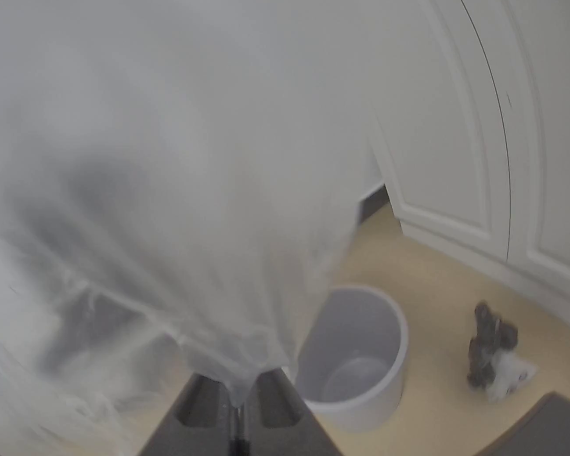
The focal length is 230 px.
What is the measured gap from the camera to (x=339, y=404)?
24.4 centimetres

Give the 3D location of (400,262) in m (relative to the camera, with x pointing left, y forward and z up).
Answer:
(-0.382, 0.727, -0.112)

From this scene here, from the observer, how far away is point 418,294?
59.6 centimetres

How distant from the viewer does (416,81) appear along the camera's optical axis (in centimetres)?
38.9

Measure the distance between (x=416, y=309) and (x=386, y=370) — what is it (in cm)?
19.8

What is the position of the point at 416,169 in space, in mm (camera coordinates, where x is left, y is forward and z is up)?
(-348, 559, 146)

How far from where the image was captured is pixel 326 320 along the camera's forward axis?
457mm

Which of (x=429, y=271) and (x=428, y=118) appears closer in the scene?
(x=428, y=118)

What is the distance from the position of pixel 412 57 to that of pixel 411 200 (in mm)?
400

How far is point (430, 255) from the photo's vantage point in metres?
0.68

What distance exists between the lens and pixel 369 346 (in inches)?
18.23

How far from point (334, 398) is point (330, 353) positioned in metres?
0.11

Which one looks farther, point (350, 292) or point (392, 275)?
point (392, 275)

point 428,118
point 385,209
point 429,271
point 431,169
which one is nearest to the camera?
point 428,118

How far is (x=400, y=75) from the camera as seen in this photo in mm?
409

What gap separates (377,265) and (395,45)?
0.63m

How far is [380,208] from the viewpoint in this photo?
102.3 cm

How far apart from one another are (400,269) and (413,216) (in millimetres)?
167

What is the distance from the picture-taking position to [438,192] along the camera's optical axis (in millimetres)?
535

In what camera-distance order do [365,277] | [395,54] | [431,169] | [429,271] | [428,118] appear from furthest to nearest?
[365,277], [429,271], [431,169], [428,118], [395,54]

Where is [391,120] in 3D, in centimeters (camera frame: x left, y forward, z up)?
(-27.5, 52.3, 26.1)

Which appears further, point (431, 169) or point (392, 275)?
point (392, 275)

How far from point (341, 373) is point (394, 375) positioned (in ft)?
0.97
